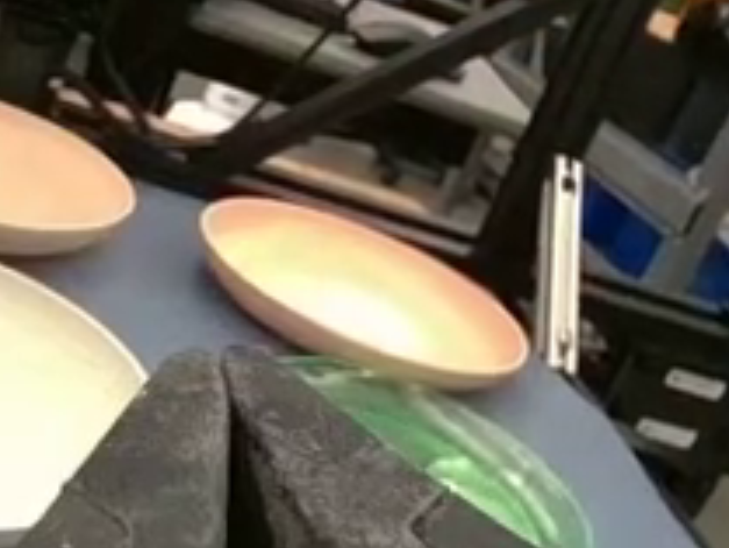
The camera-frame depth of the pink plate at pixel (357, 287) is 68 cm.
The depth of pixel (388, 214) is 84 cm.
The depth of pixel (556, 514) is 51 cm.
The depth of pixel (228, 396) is 9 cm.
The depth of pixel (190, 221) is 69 cm.
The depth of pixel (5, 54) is 68 cm.
